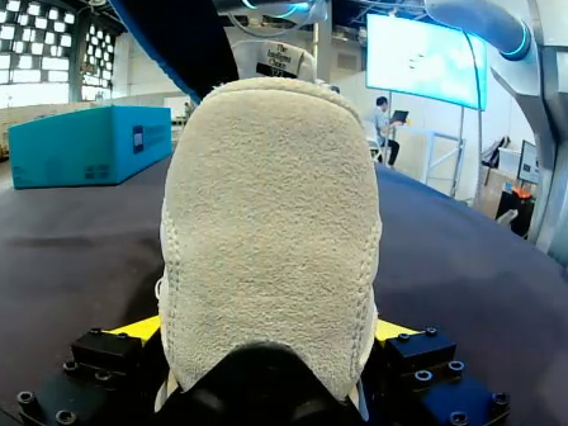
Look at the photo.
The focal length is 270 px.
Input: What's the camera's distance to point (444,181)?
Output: 121 inches
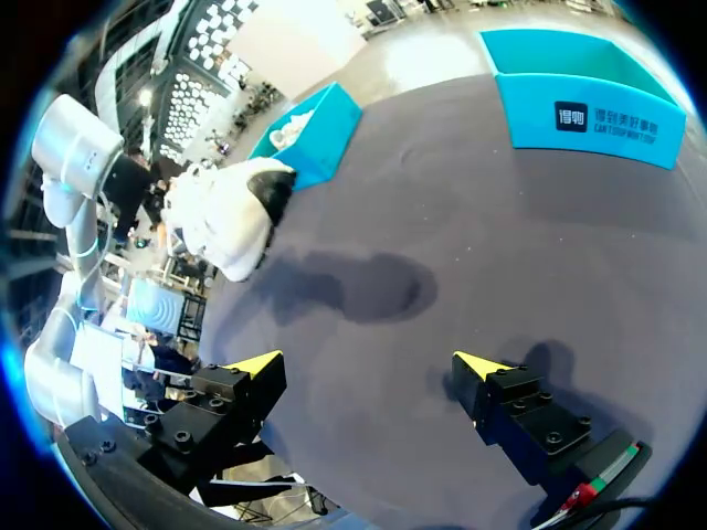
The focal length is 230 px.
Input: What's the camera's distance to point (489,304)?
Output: 10 inches
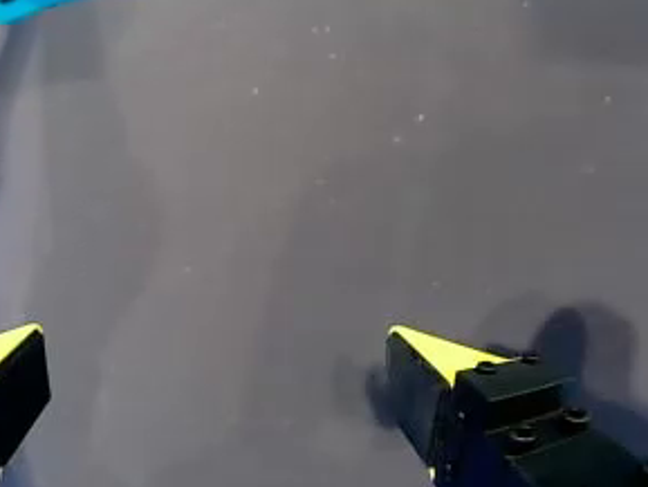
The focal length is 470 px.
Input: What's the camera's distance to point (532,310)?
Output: 10 inches
